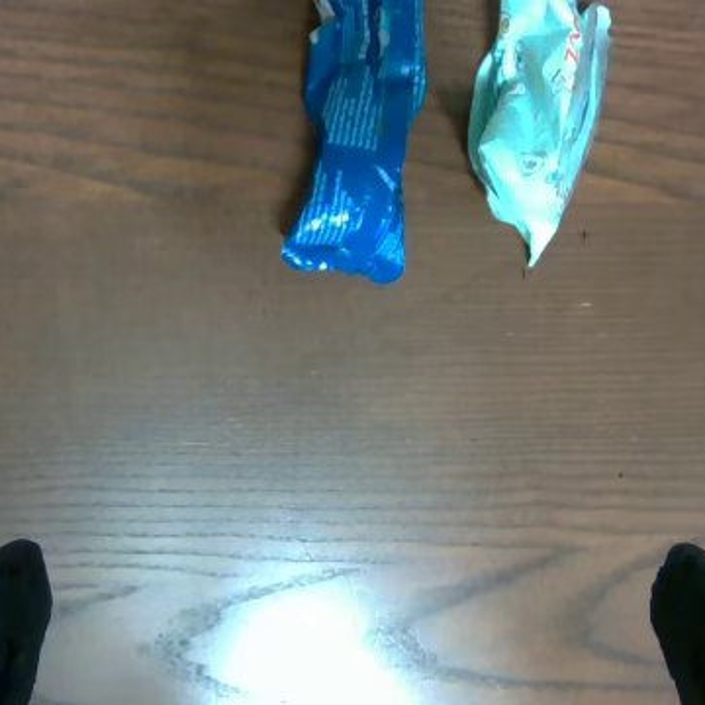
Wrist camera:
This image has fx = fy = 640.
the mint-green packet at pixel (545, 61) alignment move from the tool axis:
right: 88 millimetres, then up: 65 millimetres
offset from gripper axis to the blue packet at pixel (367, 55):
right: 8 millimetres, then up: 67 millimetres
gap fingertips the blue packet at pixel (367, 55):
248 millimetres
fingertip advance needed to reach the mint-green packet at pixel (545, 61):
240 millimetres
